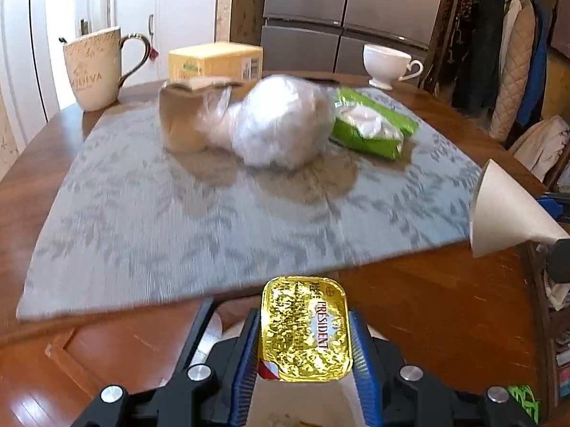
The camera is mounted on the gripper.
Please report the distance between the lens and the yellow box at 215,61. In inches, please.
Roughly 8.9 in.
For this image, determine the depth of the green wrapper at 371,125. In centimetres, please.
Close to 23.8 cm.
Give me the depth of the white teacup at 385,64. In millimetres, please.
That's 400 mm.
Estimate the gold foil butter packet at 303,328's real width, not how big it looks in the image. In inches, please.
roughly 1.3 in
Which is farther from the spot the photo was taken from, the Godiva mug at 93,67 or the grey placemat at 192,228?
Farther: the Godiva mug
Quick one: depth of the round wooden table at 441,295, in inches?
Approximately 6.4 in.
